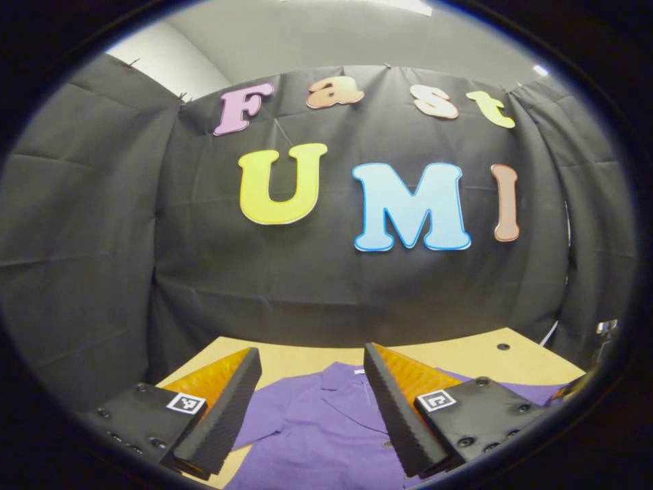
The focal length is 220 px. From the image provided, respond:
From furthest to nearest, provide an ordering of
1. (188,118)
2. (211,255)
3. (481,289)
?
(188,118), (211,255), (481,289)

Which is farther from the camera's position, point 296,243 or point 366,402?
point 296,243

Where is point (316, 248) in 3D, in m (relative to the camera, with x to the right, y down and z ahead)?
(-0.032, 0.014, 0.705)

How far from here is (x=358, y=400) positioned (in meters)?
0.372

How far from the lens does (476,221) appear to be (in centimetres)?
63.6

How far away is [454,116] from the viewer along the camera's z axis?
25.11 inches

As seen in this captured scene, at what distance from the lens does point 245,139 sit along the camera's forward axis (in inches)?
31.45

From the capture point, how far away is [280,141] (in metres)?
0.777

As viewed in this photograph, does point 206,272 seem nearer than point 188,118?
Yes

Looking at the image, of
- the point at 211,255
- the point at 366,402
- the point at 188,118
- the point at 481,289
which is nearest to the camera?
the point at 366,402

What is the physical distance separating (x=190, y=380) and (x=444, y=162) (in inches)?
34.52

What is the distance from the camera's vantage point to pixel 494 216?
24.71 inches

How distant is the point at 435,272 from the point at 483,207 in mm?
334

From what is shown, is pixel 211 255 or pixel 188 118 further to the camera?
pixel 188 118

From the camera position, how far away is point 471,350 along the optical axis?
21.25 inches

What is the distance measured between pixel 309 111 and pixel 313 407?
1.129m

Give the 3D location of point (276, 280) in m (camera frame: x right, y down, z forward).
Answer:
(-0.170, 0.139, 0.720)

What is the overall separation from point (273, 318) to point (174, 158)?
1.039m

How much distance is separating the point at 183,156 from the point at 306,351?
1148 millimetres

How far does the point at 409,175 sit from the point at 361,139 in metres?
0.224

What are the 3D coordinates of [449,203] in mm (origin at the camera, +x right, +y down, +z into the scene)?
(423, -160, 647)

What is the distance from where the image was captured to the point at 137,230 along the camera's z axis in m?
0.772

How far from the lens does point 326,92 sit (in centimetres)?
77.4
